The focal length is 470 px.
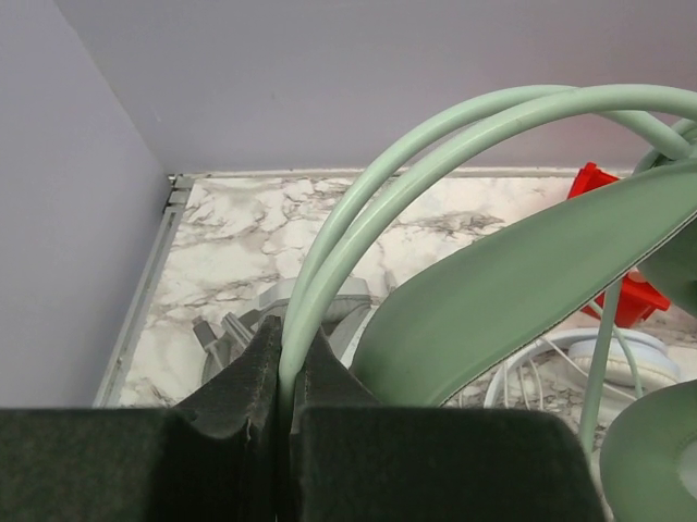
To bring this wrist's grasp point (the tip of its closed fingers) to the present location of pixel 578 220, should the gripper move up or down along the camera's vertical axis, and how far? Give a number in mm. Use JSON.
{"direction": "up", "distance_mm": 31}

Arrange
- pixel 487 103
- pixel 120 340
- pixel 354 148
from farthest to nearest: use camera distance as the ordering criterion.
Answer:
pixel 354 148 → pixel 120 340 → pixel 487 103

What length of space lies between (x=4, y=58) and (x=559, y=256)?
541 mm

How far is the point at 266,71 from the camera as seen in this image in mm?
560

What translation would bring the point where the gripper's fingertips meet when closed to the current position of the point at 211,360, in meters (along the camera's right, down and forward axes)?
(-0.124, 0.082, 0.327)

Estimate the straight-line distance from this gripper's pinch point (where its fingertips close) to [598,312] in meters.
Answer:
0.448

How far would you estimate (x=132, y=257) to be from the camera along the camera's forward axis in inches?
25.41

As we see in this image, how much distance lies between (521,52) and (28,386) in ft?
2.063

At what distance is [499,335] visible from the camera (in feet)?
0.351

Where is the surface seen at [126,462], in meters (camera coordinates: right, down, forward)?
(-0.015, 0.014, 0.030)

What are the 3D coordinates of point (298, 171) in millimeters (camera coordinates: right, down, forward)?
(-73, -131, 687)

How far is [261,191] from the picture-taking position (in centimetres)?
67.4

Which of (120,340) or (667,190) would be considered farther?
(120,340)

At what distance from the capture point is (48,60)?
490 mm

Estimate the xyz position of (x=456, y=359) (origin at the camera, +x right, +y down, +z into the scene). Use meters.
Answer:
(0.024, 0.022, 0.108)

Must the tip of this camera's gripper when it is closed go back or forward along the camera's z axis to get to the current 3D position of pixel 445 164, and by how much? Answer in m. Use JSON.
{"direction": "back", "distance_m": 0.046}

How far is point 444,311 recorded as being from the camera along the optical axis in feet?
0.389

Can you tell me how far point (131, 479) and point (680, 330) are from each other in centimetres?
59.4

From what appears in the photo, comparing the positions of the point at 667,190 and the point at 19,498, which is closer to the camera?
the point at 19,498

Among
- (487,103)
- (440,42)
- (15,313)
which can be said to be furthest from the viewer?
(440,42)

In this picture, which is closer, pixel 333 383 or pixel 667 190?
pixel 333 383

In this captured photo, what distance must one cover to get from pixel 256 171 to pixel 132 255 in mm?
216

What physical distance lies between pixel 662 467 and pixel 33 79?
0.597 metres

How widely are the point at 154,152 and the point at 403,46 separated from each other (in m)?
0.401

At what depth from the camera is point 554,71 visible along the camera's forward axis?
0.525 metres

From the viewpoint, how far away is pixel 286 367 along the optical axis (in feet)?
0.326

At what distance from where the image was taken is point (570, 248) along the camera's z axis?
4.56 inches
